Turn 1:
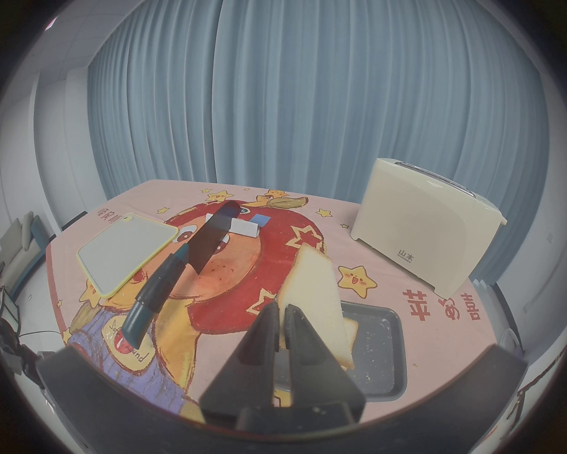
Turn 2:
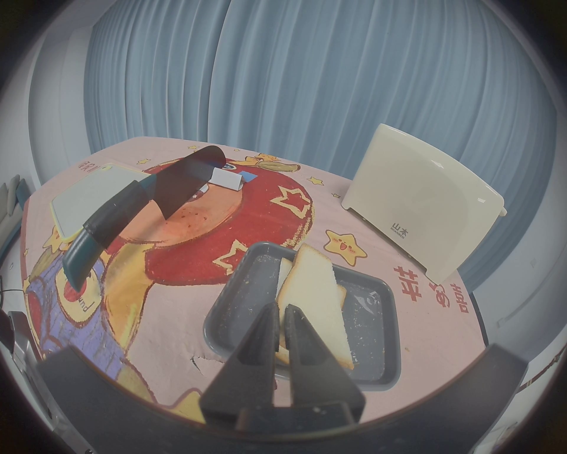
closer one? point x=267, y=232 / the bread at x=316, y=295 The bread at x=316, y=295.
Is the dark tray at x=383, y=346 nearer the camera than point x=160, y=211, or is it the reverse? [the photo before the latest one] The dark tray at x=383, y=346.
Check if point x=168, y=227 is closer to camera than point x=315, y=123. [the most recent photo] Yep.
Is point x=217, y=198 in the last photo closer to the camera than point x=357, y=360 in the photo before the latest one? Nope.
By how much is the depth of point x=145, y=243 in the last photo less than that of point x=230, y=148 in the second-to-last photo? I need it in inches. 31.9 inches.
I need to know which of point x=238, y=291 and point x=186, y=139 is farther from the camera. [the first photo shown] Point x=186, y=139.
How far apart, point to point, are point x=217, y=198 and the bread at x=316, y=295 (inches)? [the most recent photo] 7.7 inches.
